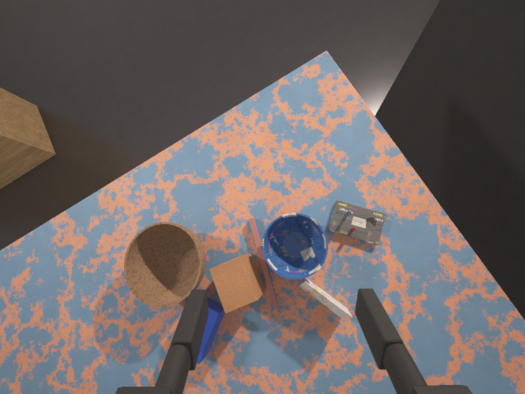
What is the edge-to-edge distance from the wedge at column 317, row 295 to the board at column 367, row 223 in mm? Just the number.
84
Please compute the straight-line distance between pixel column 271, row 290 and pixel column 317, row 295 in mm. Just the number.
73
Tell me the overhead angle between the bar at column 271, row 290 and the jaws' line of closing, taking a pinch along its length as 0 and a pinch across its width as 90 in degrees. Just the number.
74
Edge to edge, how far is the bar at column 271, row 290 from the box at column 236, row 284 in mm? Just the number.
6
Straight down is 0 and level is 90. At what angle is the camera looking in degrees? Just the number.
13
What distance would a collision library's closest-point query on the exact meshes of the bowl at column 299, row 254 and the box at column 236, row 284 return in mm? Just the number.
27
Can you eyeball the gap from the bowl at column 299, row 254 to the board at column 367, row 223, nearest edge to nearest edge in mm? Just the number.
22
